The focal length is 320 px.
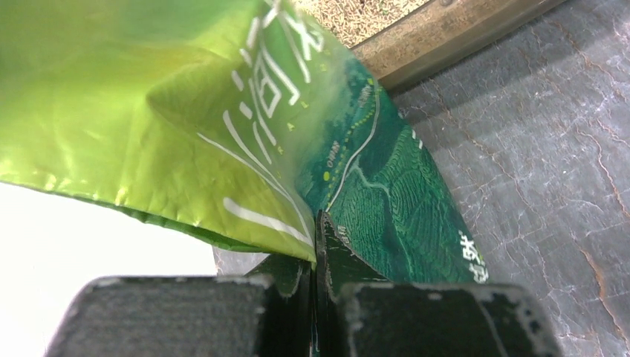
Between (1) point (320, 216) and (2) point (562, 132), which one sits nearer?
(1) point (320, 216)

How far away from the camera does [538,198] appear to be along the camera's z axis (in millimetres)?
231

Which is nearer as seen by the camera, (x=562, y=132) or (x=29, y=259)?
(x=562, y=132)

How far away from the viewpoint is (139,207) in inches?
2.45

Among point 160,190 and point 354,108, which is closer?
point 160,190

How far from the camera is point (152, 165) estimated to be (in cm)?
6.7

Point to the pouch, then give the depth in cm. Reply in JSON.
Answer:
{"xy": [186, 111], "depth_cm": 8.2}

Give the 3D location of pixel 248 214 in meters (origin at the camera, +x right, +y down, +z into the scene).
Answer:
(-0.018, 0.009, 0.082)

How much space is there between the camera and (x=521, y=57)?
9.12 inches

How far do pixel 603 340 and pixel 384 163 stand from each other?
0.624 feet

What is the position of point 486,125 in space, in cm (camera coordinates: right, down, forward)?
(13.1, -4.2, 25.1)

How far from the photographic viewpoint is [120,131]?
0.066 meters

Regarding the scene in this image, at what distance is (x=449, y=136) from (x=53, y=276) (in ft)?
1.729

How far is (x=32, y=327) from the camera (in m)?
0.408

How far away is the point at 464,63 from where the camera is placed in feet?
0.848

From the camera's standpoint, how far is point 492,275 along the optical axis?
255 mm

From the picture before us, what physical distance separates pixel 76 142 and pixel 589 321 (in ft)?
0.971

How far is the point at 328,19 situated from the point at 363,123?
20.3 centimetres
